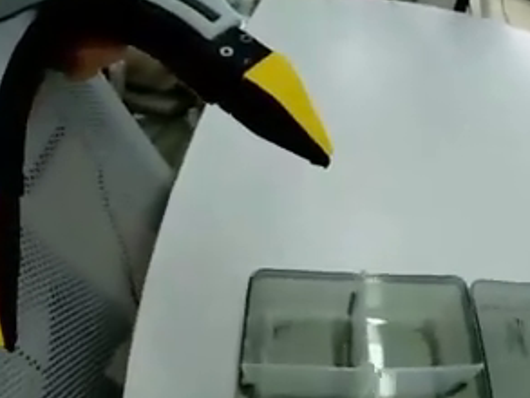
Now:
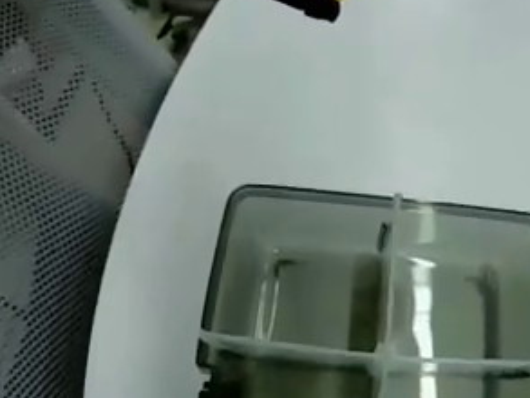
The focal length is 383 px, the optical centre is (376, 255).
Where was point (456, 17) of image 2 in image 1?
[393, 127]
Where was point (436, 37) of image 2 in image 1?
[378, 147]
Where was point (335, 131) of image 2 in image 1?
[307, 230]
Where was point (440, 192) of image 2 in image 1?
[384, 265]
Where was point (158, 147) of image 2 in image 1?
[167, 243]
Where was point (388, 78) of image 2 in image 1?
[343, 185]
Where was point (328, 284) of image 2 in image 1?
[314, 342]
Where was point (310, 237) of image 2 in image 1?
[299, 308]
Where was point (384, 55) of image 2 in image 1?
[339, 166]
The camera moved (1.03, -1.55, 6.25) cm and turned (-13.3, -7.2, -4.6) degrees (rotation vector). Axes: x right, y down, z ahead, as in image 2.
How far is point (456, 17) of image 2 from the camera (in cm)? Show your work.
Same point in image 1: (393, 127)
Lens distortion: too large to triangulate
Depth ≈ 24.1 cm
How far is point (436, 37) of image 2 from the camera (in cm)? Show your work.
Same point in image 1: (378, 147)
Lens distortion: too large to triangulate
Depth ≈ 22.9 cm
